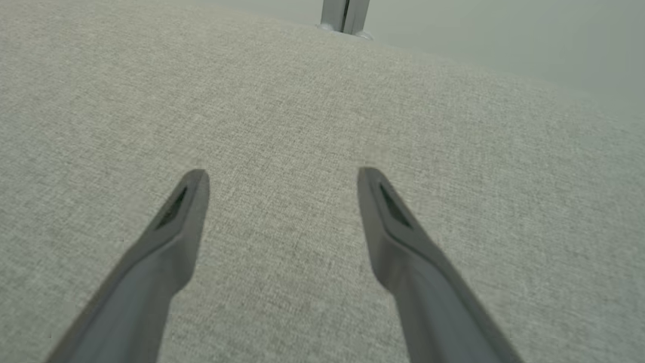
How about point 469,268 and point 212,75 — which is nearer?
point 469,268

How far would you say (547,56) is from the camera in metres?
0.594

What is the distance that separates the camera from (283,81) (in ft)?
0.806

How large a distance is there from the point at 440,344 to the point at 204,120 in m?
0.172

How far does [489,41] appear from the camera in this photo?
0.599m

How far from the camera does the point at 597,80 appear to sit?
1.972ft

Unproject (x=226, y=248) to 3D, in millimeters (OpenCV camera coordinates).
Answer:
(-40, 28, 153)

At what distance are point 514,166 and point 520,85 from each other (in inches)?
4.99

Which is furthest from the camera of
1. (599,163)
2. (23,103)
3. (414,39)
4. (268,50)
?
(414,39)

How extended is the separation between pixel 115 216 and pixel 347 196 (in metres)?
0.106

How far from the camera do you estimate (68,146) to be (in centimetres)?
17.5

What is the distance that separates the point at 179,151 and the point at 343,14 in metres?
0.539

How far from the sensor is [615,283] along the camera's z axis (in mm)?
176

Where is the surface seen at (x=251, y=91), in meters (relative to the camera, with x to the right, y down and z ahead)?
(-0.045, -0.057, 0.231)

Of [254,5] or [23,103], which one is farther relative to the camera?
[254,5]

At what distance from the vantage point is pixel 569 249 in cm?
18.5

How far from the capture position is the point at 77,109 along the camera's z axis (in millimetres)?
194

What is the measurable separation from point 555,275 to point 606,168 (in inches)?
4.02

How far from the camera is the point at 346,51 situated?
0.304m

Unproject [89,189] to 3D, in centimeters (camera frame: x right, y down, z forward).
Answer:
(-10.8, 0.5, 16.0)

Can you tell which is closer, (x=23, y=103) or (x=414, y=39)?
(x=23, y=103)

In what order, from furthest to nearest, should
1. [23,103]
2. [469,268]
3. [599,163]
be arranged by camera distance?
[599,163]
[23,103]
[469,268]

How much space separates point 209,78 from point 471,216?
0.567ft
